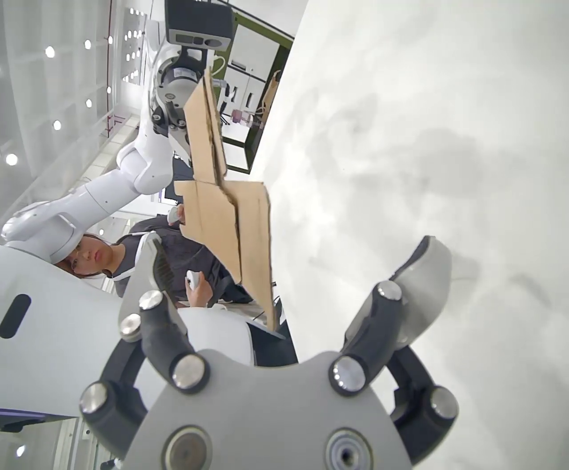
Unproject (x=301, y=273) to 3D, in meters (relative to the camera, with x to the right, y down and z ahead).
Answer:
(0.046, 0.094, 0.405)

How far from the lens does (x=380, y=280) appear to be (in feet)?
0.796

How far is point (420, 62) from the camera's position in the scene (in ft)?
0.721

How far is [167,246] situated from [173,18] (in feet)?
2.924

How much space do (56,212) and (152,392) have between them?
0.426 meters

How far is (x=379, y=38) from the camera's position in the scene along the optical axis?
0.913 feet

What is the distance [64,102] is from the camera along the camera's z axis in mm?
4517

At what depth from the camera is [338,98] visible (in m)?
0.353

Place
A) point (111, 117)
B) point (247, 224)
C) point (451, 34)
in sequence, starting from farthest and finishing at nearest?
point (111, 117), point (451, 34), point (247, 224)

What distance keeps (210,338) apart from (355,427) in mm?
504

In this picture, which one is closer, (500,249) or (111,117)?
(500,249)

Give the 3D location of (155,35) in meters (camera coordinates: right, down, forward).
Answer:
(-0.173, -0.271, 0.285)

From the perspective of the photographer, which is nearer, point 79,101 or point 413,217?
point 413,217

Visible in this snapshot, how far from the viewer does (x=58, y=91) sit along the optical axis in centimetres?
429.4

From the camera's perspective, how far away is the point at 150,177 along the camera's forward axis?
1.517ft

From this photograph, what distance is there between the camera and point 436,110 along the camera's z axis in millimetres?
202

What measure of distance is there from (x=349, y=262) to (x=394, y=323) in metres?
0.235

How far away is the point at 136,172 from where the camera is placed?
456 millimetres

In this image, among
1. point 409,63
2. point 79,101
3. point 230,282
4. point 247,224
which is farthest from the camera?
point 79,101

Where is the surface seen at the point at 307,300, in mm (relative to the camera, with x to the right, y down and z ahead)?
(54, 136, 376)

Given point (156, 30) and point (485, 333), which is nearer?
point (485, 333)

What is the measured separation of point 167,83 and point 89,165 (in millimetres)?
7025

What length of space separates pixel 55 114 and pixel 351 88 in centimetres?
688.4
